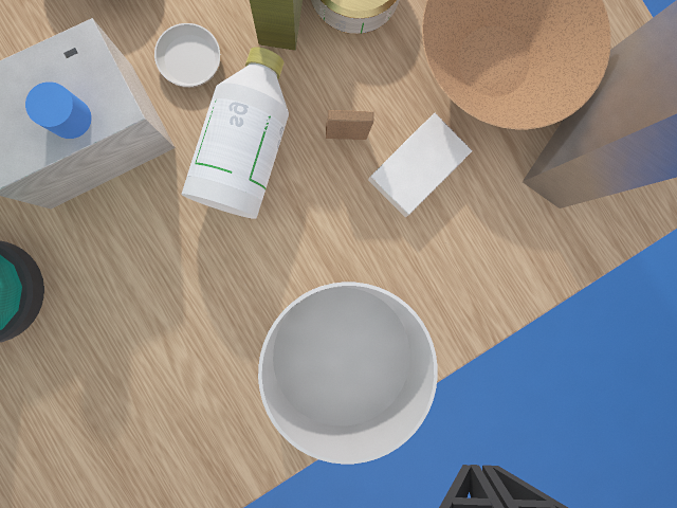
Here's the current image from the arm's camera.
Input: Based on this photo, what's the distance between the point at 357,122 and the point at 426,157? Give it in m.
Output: approximately 0.076 m
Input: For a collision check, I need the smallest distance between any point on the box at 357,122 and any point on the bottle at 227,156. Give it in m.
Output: approximately 0.033 m
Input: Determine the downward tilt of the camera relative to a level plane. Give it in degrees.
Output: approximately 85°
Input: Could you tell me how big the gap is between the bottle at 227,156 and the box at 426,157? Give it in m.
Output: approximately 0.084 m
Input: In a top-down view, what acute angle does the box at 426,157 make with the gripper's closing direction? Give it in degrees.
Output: approximately 46°
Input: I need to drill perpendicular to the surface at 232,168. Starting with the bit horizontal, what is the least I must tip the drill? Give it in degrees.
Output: approximately 77°
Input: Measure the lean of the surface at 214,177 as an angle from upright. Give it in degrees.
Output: approximately 83°
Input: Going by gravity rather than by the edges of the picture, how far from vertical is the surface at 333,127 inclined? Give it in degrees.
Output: approximately 0°
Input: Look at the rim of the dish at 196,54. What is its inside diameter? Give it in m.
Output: approximately 0.055 m
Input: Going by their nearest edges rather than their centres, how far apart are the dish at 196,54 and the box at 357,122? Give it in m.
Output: approximately 0.109 m
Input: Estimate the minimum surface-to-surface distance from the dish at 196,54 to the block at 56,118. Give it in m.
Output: approximately 0.020 m
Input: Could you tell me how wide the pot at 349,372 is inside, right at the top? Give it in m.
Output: approximately 0.129 m
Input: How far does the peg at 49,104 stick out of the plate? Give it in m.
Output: approximately 0.027 m
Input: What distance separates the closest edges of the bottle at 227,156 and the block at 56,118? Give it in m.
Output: approximately 0.029 m
